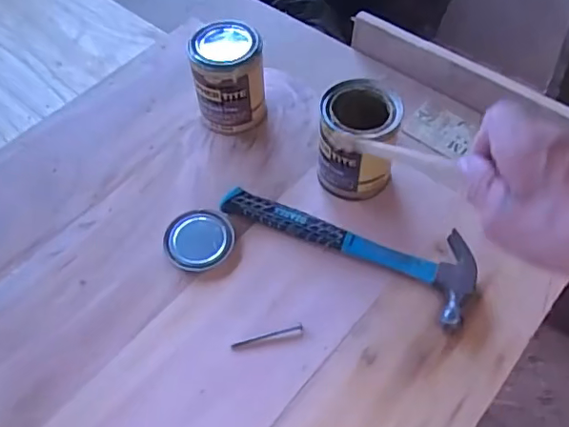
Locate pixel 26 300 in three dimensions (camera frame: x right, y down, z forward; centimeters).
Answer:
(-26.6, 9.0, 55.7)

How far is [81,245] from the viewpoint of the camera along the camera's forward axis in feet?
1.96

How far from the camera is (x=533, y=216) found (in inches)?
12.43

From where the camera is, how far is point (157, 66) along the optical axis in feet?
2.47

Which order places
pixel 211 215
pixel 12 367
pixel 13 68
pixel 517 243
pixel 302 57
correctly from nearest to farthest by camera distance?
pixel 517 243, pixel 12 367, pixel 211 215, pixel 13 68, pixel 302 57

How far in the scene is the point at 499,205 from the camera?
33.5cm

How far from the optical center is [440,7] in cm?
211.9

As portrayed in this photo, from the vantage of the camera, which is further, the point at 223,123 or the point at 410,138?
the point at 410,138

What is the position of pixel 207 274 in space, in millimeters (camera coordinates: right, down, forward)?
(-81, 64, 571)

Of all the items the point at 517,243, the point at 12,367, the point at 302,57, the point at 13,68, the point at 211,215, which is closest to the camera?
the point at 517,243

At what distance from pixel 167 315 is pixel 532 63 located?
76.20 inches

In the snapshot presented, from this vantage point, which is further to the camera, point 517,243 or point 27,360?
point 27,360

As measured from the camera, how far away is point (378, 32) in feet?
2.79

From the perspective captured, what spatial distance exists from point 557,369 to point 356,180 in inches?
40.23

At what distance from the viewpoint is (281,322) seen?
0.54 metres

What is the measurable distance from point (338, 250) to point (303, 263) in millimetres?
40

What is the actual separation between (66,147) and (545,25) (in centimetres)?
185.4

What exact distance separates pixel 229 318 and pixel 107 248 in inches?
6.38

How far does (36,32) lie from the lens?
0.80 metres

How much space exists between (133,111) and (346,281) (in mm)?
359

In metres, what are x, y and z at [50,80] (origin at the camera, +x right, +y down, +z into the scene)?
(-0.321, -0.182, 0.742)

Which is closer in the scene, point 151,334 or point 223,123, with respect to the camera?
point 151,334

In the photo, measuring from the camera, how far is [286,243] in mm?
582
